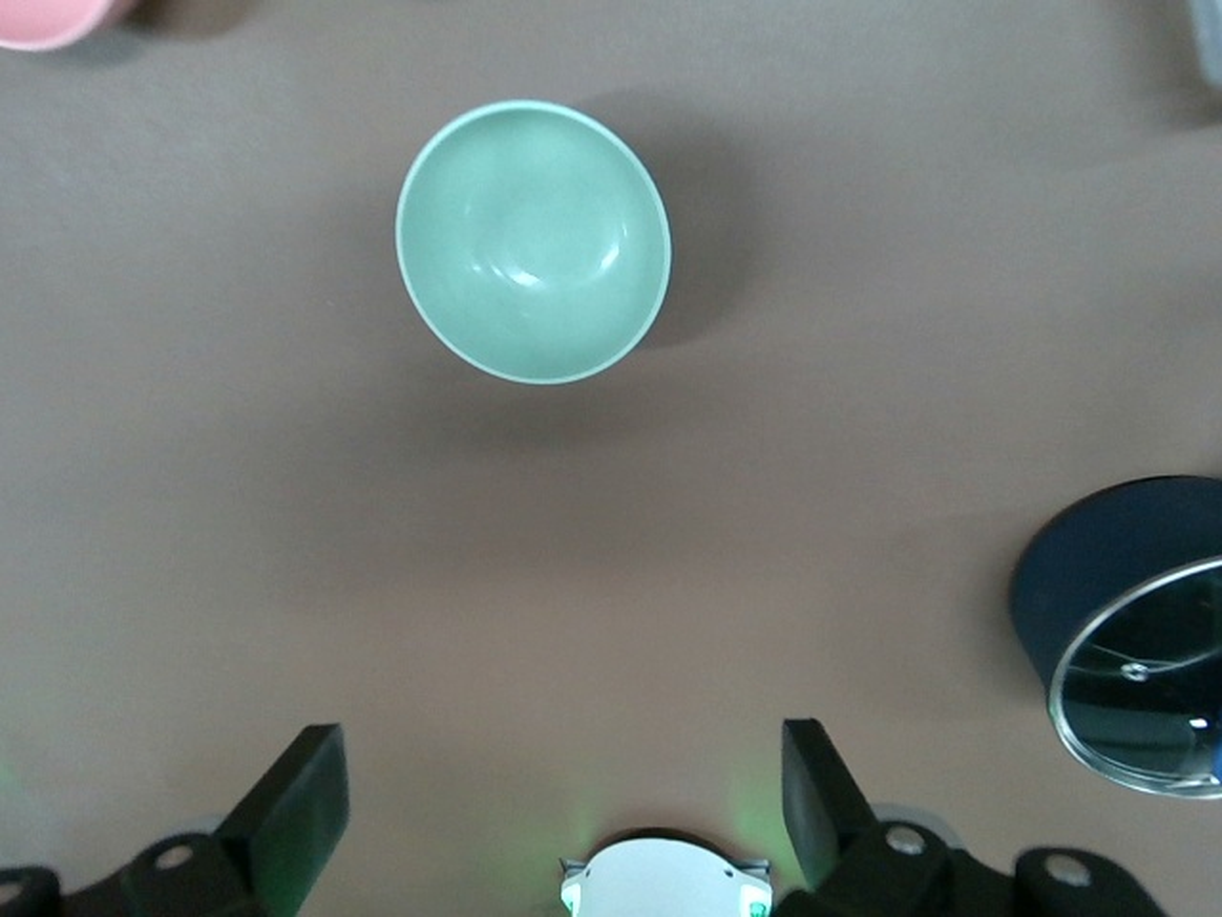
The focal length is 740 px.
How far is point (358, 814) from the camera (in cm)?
67.0
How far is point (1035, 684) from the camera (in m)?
0.512
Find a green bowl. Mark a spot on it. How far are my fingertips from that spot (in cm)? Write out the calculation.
Where the fingertips would meet: pixel (567, 730), depth ≈ 16.4 cm
Green bowl: pixel (531, 234), depth ≈ 40.3 cm
Forward = object depth - fingertip depth = 40.3 - 16.4 = 23.9 cm
Right of the fingertips ≈ -3.5 cm
Down from the fingertips ≈ -18.4 cm
Distance = sqrt(forward^2 + right^2 + down^2) = sqrt(23.9^2 + (-3.5)^2 + (-18.4)^2) = 30.4 cm
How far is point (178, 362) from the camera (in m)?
0.471
